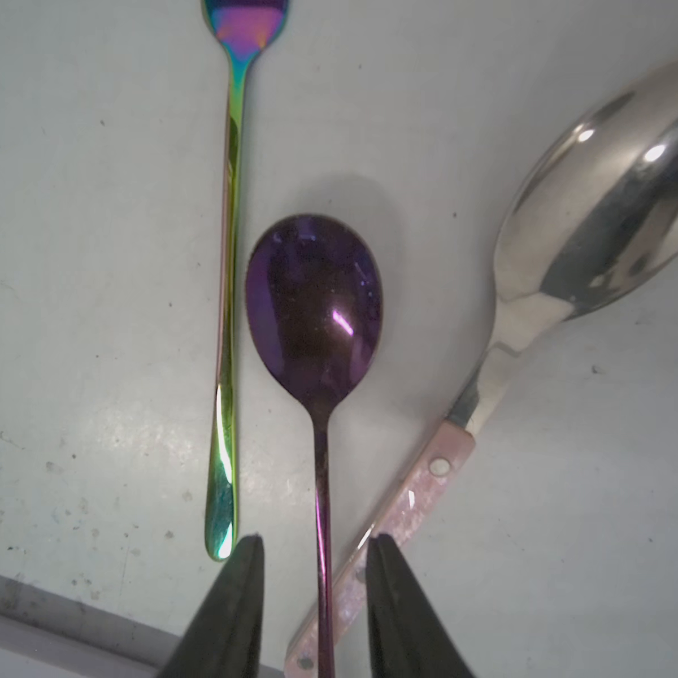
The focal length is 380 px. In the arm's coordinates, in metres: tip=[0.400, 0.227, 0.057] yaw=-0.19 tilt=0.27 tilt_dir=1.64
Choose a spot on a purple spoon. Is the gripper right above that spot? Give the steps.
Purple spoon: at (314, 306)
Going straight down, the gripper lands at: (329, 486)
Offset right in the picture ≈ -0.005 m
Offset up in the picture ≈ 0.056 m
Picture right, in the arm's axes = (cos(yaw), sin(yaw)) = (cos(-0.19), sin(-0.19)) = (0.982, -0.189)
Picture up, in the arm's axes = (-sin(yaw), cos(yaw)) = (0.189, 0.982)
Move = offset right × picture right + offset up × picture up = -0.005 × (0.982, -0.189) + 0.056 × (0.189, 0.982) = (0.006, 0.056) m
Goal = tip + move = (0.400, 0.227) + (0.006, 0.056) = (0.406, 0.283) m
Distance to move = √(0.006² + 0.056²) = 0.056 m
Lined up (within 0.02 m)? 0.056 ≥ 0.02, so no
